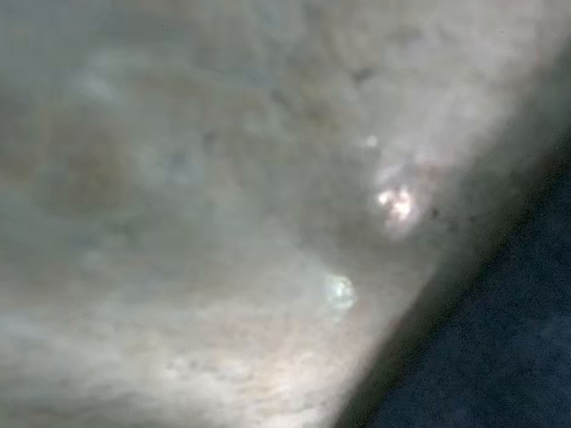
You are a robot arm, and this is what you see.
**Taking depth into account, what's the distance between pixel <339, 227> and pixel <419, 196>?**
1.1 centimetres

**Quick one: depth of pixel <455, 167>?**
4.8 centimetres

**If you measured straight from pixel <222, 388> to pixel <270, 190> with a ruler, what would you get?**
3.7 centimetres

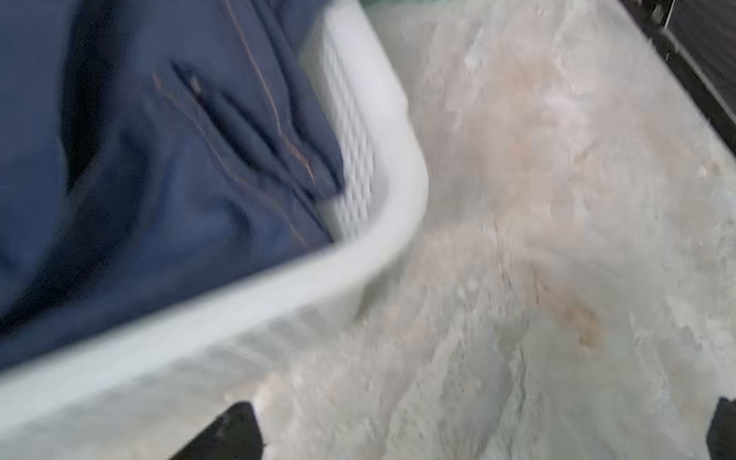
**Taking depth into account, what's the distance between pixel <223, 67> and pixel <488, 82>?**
17.8 centimetres

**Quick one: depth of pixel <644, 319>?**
20.8 centimetres

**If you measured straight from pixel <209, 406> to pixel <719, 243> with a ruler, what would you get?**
26.5 centimetres

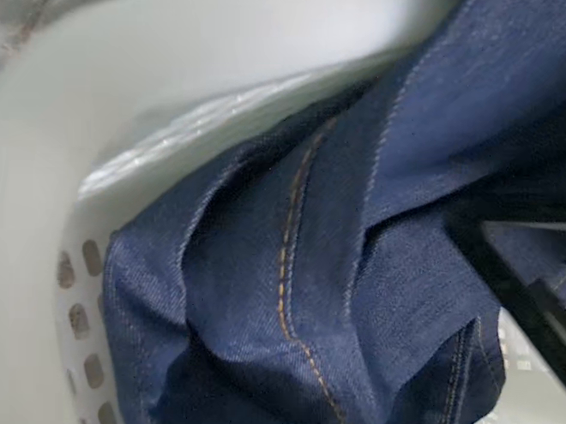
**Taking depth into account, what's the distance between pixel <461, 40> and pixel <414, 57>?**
1.5 centimetres

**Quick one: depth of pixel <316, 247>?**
12.3 centimetres

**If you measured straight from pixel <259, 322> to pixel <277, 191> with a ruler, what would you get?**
2.8 centimetres

